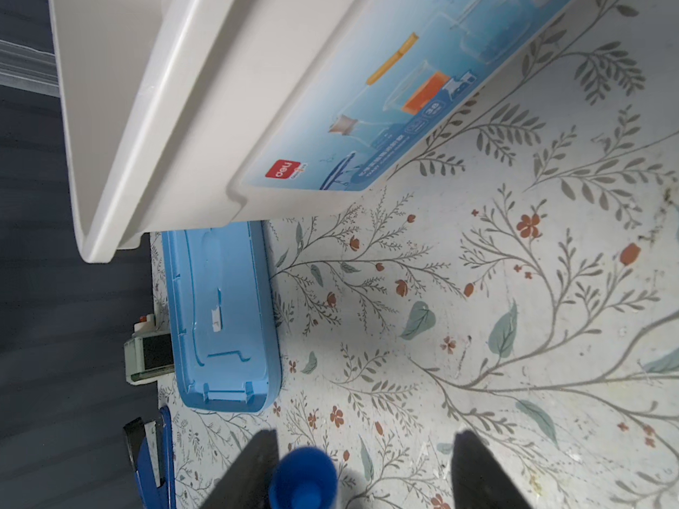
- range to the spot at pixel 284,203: 233 millimeters
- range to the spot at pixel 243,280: 416 millimeters
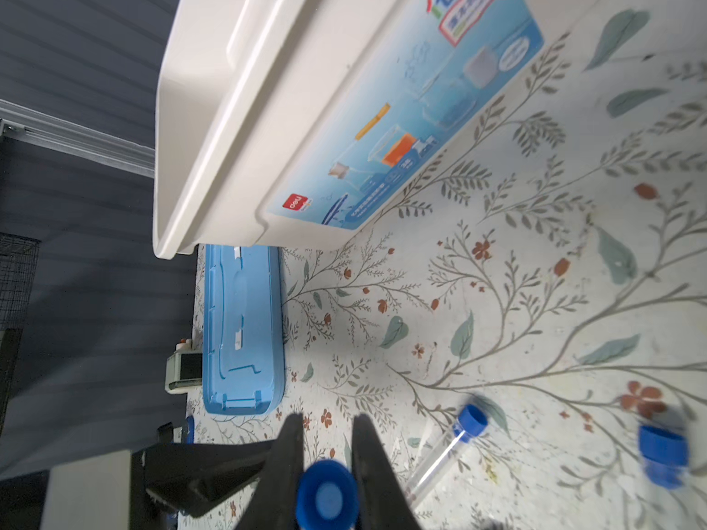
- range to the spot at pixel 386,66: 162 millimeters
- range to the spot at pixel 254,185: 195 millimeters
